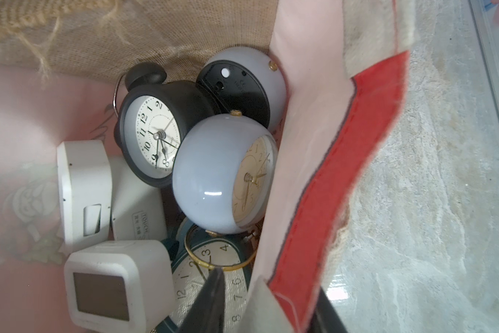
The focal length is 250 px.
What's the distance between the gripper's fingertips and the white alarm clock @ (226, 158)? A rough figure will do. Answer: 9 centimeters
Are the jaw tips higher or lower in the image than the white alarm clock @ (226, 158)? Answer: lower
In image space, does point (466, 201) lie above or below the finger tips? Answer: above
